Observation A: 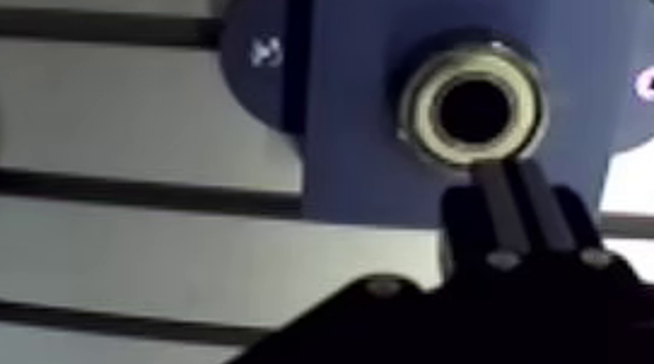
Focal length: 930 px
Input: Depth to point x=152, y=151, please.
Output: 9.8 inches
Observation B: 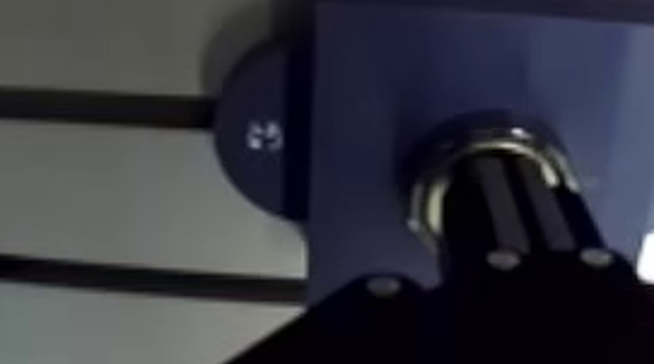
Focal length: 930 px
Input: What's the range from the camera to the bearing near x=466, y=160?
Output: 6.9 inches
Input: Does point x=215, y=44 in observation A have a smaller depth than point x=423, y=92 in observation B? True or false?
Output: false
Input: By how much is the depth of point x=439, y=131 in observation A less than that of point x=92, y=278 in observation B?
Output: 1.5 inches
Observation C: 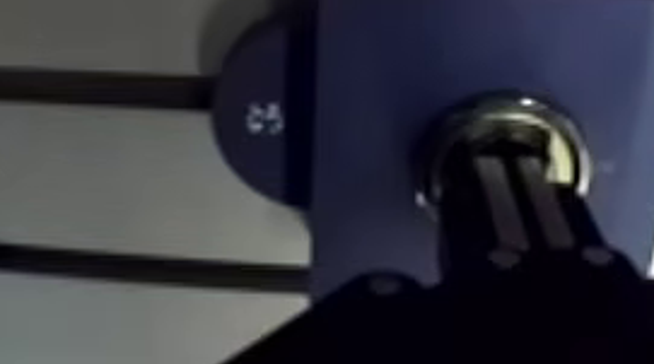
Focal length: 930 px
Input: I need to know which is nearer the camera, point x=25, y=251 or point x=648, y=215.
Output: point x=648, y=215
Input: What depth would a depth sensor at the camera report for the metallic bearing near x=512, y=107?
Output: 6.7 inches
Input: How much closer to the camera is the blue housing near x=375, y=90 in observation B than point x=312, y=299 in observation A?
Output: 3.7 inches
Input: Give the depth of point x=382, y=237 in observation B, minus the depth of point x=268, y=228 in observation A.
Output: -2.6 inches
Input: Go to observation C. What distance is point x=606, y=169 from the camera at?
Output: 7.1 inches
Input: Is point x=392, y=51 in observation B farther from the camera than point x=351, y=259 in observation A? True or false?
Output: false
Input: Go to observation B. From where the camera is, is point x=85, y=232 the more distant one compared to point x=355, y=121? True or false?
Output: true
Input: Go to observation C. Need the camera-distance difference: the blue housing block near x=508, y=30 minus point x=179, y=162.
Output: -1.8 inches
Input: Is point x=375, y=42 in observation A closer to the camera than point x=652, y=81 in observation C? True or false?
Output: false
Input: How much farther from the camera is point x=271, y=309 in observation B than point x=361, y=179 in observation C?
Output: 2.4 inches
